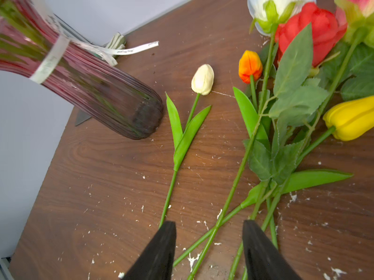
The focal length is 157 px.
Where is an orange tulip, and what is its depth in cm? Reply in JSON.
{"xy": [250, 65], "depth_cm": 21.2}
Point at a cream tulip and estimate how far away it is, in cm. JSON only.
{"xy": [202, 79], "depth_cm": 25.7}
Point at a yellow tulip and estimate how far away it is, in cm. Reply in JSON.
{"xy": [356, 117], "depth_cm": 14.2}
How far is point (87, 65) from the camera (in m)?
0.215
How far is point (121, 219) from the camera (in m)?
0.285
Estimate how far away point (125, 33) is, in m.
0.574
